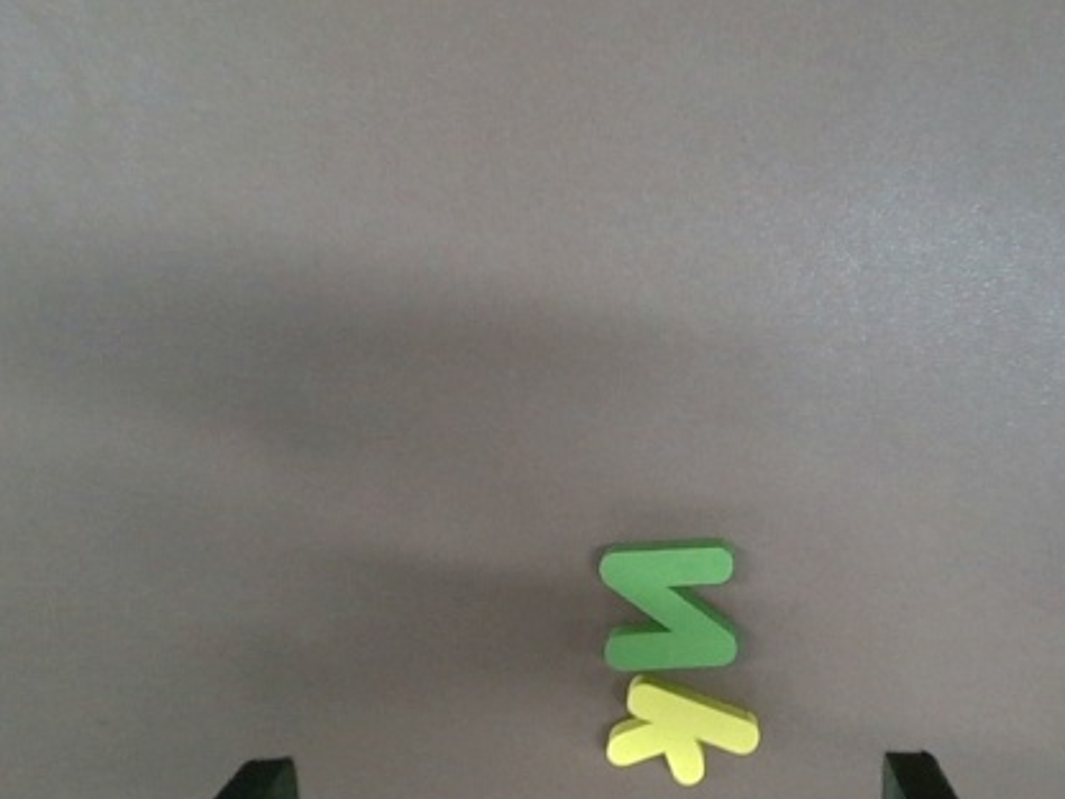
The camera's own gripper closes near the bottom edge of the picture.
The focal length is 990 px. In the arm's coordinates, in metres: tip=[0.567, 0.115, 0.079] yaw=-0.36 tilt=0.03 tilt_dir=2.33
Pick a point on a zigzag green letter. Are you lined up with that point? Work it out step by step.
Zigzag green letter: at (669, 600)
Where the gripper would land: (620, 620)
Offset right in the picture ≈ 0.011 m
Offset up in the picture ≈ 0.006 m
Picture right, in the arm's axes = (cos(yaw), sin(yaw)) = (cos(-0.36), sin(-0.36)) = (0.936, -0.352)
Picture up, in the arm's axes = (-sin(yaw), cos(yaw)) = (0.352, 0.936)
Move = offset right · picture right + offset up · picture up = 0.011 · (0.936, -0.352) + 0.006 · (0.352, 0.936) = (0.012, 0.002) m
Goal = tip + move = (0.567, 0.115) + (0.012, 0.002) = (0.579, 0.117) m
Distance to move = √(0.012² + 0.002²) = 0.012 m
Lined up (within 0.02 m)? 0.012 < 0.02, so yes
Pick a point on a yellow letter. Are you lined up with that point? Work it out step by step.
Yellow letter: at (684, 731)
Where the gripper would land: (620, 620)
Offset right in the picture ≈ 0.014 m
Offset up in the picture ≈ -0.027 m
Picture right, in the arm's axes = (cos(yaw), sin(yaw)) = (cos(-0.36), sin(-0.36)) = (0.936, -0.352)
Picture up, in the arm's axes = (-sin(yaw), cos(yaw)) = (0.352, 0.936)
Move = offset right · picture right + offset up · picture up = 0.014 · (0.936, -0.352) + (-0.027) · (0.352, 0.936) = (0.004, -0.030) m
Goal = tip + move = (0.567, 0.115) + (0.004, -0.030) = (0.571, 0.085) m
Distance to move = √(0.004² + (-0.030)²) = 0.030 m
Lined up (within 0.02 m)? 0.030 ≥ 0.02, so no
